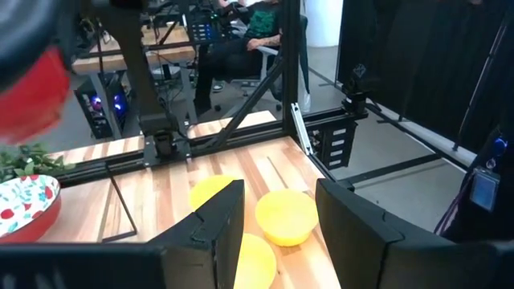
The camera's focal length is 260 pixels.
Please estimate how far the floral mini bowl located at x=29, y=193 lies ahead of the gripper tips along its pointing axis. No need to be exact.
0.22 metres

Q: Based on the wrist camera image, which vertical direction must the end effector shift to point directly at the floral mini bowl located at x=29, y=193?
down

Where's the floral mini bowl located at x=29, y=193 relative to the claw, left or right?
left

